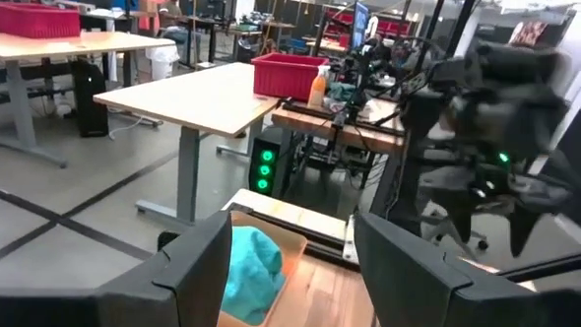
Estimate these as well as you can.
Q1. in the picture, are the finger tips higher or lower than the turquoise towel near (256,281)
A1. The finger tips are higher in the picture.

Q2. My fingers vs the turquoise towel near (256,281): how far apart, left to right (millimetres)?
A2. Probably 30 millimetres left.

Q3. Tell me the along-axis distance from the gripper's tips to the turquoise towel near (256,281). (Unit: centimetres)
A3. 32.9 centimetres along the approach axis.

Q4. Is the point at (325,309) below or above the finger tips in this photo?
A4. The point at (325,309) appears below the finger tips in the photo.

